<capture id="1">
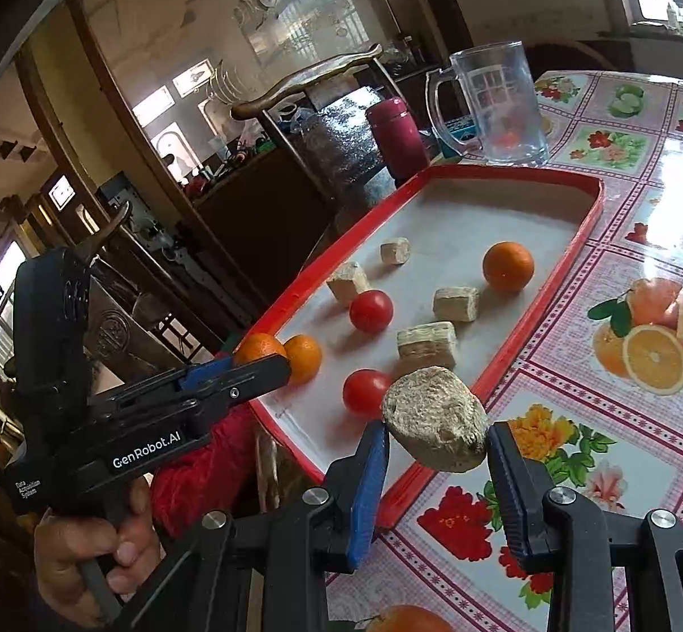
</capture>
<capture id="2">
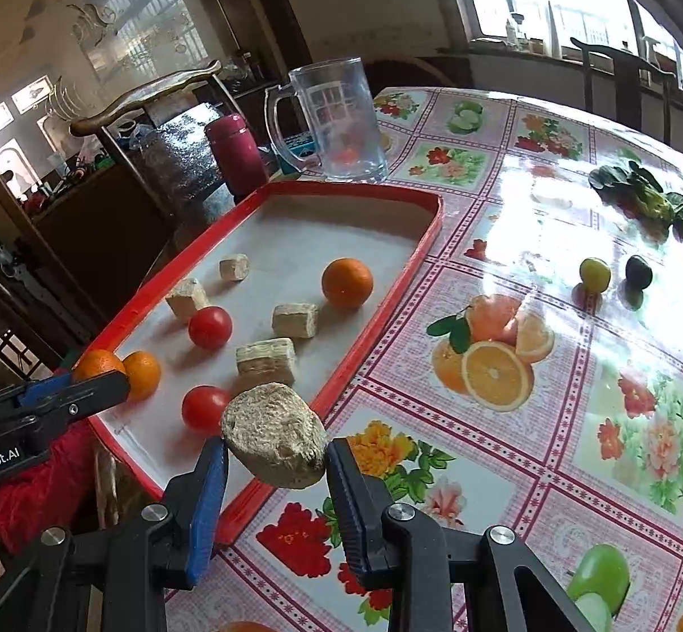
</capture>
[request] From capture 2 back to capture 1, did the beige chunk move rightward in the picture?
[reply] yes
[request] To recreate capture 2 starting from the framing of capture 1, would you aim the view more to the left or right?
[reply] right
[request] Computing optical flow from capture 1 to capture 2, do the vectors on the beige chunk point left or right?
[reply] left
